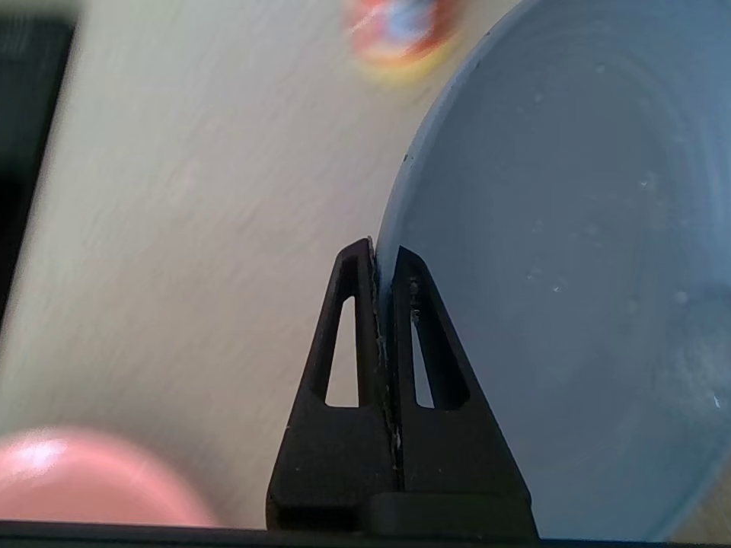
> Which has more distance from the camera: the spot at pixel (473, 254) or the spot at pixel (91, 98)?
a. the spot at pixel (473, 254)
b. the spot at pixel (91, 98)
b. the spot at pixel (91, 98)
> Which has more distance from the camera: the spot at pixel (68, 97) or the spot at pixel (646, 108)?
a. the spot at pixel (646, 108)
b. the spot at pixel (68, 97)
b. the spot at pixel (68, 97)
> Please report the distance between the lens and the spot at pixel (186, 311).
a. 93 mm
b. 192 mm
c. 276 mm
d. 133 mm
c. 276 mm
